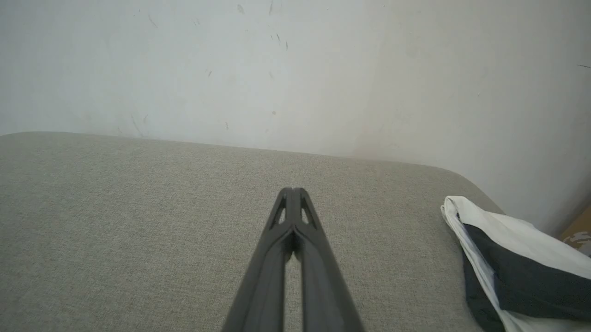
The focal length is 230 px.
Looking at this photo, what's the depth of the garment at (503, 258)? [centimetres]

23.2 centimetres.

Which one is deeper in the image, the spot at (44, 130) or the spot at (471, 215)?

The spot at (44, 130).

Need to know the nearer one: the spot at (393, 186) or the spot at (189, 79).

The spot at (393, 186).

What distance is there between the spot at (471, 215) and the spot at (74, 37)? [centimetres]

85.5 centimetres.

